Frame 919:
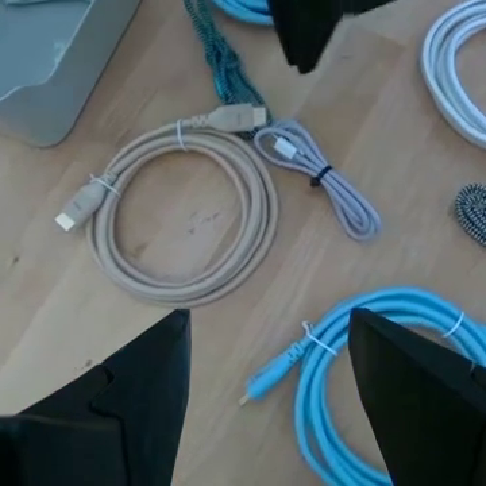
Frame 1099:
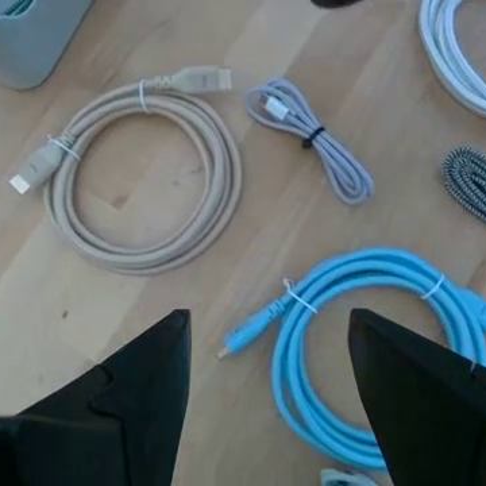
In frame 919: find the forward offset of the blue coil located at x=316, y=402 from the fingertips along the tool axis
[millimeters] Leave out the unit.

133

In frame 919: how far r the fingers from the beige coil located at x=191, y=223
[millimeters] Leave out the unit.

229

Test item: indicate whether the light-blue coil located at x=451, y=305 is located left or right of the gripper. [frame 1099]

right

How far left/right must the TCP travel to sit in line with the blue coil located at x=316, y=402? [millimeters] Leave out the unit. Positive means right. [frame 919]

+47

